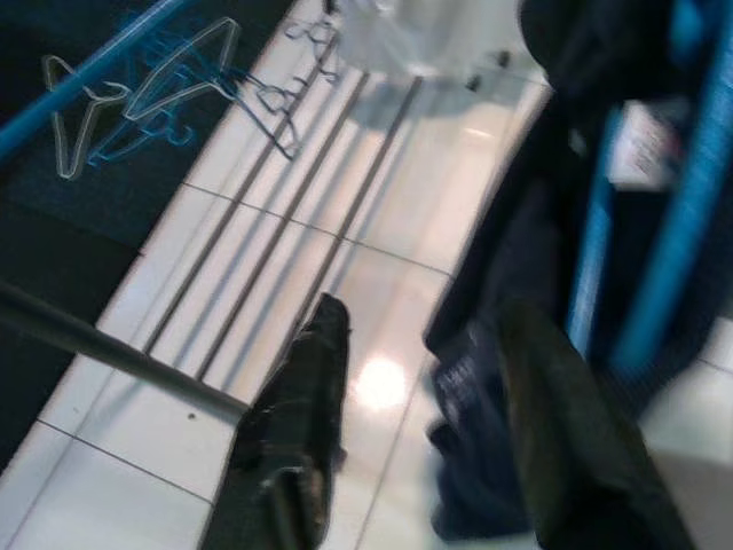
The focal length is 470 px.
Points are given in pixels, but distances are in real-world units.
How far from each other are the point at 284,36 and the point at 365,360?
0.80m

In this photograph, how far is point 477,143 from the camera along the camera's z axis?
1.04 metres

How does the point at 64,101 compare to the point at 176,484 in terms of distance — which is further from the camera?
the point at 176,484

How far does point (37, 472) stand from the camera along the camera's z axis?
0.79 m

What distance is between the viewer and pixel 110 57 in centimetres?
29.0

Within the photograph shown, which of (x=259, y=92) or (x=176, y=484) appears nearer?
(x=176, y=484)

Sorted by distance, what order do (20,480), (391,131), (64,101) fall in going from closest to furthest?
1. (64,101)
2. (20,480)
3. (391,131)

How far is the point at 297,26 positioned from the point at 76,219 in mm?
671

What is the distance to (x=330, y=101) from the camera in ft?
3.44

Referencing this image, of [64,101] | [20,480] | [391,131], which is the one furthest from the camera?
[391,131]

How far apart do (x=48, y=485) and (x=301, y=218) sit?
0.64m

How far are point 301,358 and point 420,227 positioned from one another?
2.939 ft

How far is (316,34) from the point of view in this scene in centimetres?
111.7

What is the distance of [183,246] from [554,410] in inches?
37.50

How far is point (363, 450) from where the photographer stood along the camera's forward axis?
0.81m

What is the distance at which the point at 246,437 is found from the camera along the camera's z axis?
6.6cm

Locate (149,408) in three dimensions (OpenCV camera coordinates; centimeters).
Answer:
(-39.0, 23.5, 81.7)

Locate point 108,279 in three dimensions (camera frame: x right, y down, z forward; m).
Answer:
(-0.513, 0.007, 0.904)

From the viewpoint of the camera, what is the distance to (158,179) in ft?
3.18

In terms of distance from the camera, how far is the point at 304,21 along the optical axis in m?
1.13

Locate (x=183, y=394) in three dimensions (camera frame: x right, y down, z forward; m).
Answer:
(-0.167, 0.107, 0.415)

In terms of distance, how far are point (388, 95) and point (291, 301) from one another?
531 millimetres
